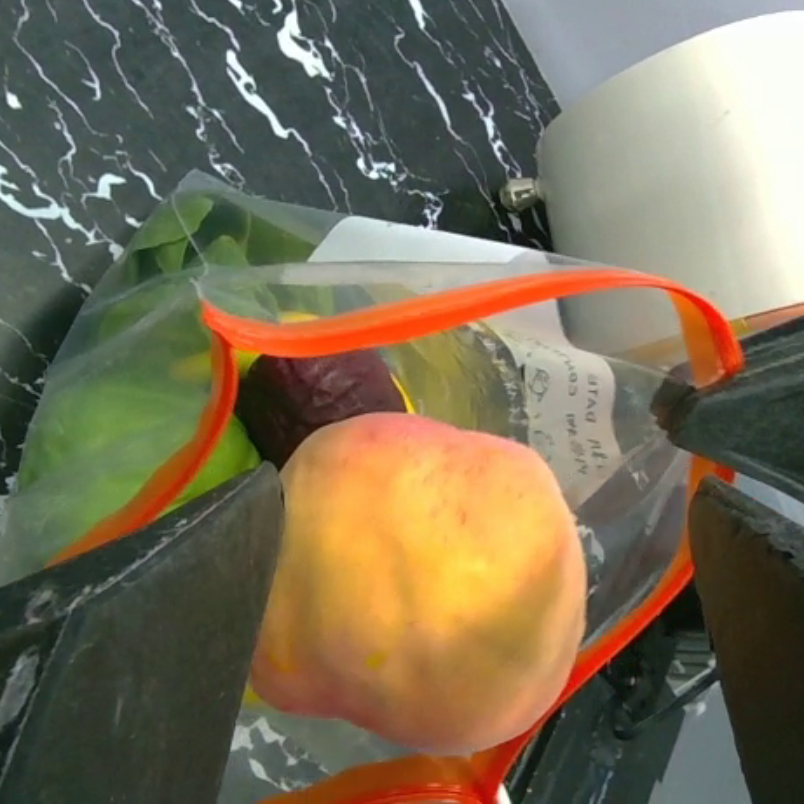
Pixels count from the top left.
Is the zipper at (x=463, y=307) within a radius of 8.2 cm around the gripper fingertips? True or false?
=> true
